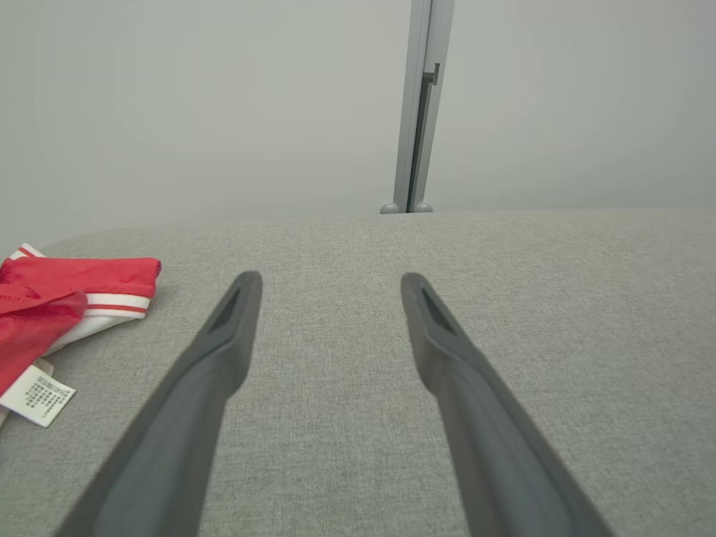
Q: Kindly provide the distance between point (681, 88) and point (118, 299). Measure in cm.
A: around 94.9 cm
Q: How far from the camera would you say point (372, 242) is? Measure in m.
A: around 0.377 m
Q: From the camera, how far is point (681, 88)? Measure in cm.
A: around 66.6 cm
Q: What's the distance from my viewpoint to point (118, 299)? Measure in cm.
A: around 25.8 cm
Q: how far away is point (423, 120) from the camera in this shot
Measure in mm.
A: around 672 mm
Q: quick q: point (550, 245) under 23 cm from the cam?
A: no
